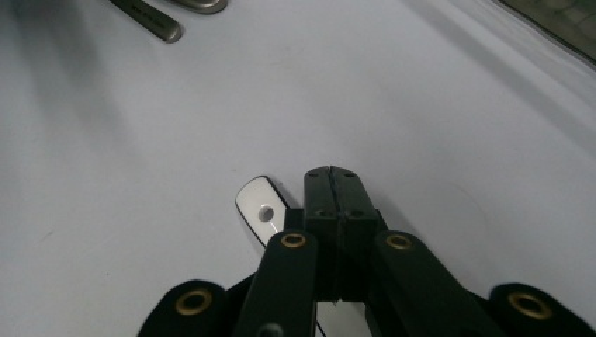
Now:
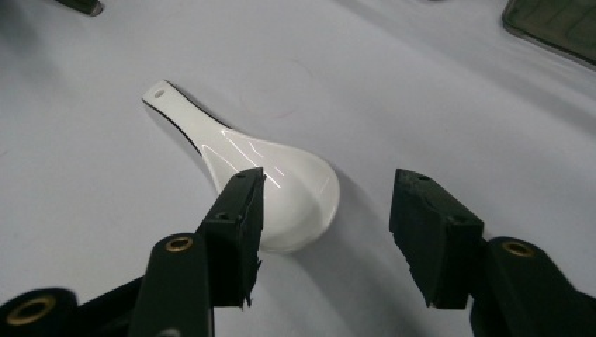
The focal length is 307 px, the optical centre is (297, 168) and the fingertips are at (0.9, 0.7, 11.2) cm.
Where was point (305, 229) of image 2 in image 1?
out of view
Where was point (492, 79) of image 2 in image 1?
out of view
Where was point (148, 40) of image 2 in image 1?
[241, 98]
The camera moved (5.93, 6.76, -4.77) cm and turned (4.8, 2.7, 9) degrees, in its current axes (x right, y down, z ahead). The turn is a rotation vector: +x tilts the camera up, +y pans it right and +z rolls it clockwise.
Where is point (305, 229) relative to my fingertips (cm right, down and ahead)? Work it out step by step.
In image 1: out of view, so can't triangulate
Estimated depth ≈ 11.6 cm
Right of the camera = (x - centre x) * depth / focal length = (305 - 297) * 11.6 / 307 = 0.3 cm
Down from the camera = (y - centre y) * depth / focal length = (229 - 168) * 11.6 / 307 = 2.3 cm
Offset = (right, down, depth) - fingertips = (0.3, 2.3, 11.6) - (0.9, 0.7, 11.2) = (-0.6, 1.6, 0.4) cm
If I closed now, would that point be between the fingertips? maybe
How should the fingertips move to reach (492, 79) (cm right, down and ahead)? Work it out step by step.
In image 1: out of view, so can't triangulate
Estimated depth ≈ 13.7 cm
Right of the camera = (x - centre x) * depth / focal length = (492 - 297) * 13.7 / 307 = 8.7 cm
Down from the camera = (y - centre y) * depth / focal length = (79 - 168) * 13.7 / 307 = -4.0 cm
Offset = (right, down, depth) - fingertips = (8.7, -4.0, 13.7) - (0.9, 0.7, 11.2) = (7.8, -4.7, 2.5) cm
If I closed now, would that point be between the fingertips? no
